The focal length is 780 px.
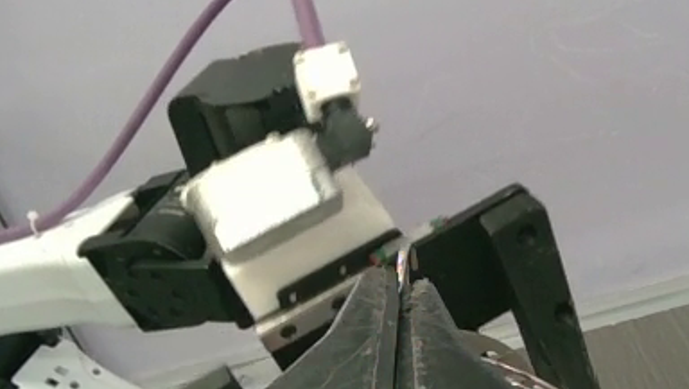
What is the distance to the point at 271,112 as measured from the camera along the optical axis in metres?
0.306

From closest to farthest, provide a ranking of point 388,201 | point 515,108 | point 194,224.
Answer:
point 194,224, point 515,108, point 388,201

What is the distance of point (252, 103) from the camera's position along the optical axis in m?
0.303

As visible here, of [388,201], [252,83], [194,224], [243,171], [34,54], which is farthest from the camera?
[388,201]

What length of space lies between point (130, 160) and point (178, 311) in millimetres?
390

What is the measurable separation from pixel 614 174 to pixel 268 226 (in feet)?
2.053

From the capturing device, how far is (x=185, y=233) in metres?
0.370

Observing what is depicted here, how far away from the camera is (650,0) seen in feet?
2.250

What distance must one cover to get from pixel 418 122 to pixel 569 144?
0.510 feet

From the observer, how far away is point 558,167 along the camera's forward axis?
77.3cm

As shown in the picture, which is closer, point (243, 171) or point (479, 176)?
point (243, 171)

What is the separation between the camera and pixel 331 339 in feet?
0.358

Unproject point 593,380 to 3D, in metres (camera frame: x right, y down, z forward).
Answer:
(0.088, 0.066, 0.265)

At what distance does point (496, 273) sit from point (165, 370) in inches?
26.23

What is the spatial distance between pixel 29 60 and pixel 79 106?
55mm

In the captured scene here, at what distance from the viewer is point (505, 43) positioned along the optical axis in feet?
2.299

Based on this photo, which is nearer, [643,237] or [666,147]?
[666,147]

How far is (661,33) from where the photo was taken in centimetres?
70.3

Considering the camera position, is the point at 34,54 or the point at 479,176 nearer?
the point at 34,54

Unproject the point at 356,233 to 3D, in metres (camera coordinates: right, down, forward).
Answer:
(0.005, 0.013, 0.264)

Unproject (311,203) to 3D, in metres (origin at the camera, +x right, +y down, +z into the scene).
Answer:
(-0.009, 0.003, 0.232)

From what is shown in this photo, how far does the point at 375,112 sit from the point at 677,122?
304mm

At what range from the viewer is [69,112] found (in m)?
0.712
